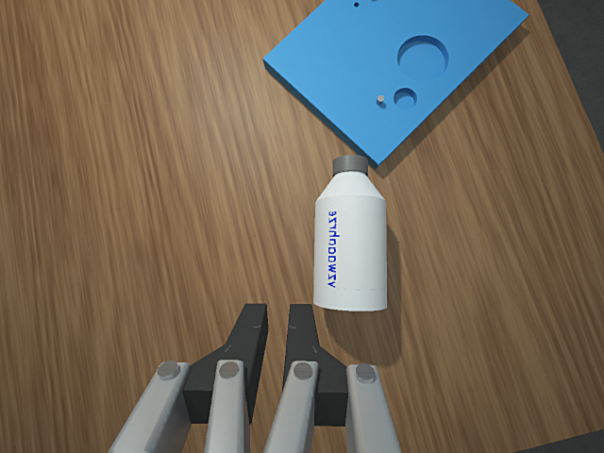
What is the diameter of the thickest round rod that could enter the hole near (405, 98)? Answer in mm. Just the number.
22

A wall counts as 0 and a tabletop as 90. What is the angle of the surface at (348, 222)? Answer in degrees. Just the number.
81

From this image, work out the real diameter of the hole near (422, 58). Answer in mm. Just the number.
49

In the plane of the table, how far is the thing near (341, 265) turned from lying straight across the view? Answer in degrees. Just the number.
89

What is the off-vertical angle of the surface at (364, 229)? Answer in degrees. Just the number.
76

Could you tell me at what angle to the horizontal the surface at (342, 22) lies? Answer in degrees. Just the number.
0

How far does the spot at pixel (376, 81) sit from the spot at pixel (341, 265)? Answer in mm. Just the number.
183

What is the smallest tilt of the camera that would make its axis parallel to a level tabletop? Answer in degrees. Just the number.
83

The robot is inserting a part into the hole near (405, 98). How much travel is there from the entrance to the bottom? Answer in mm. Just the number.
7

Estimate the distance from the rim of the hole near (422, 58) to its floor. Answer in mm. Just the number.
7

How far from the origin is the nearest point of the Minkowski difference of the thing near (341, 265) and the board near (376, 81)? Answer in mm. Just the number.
15

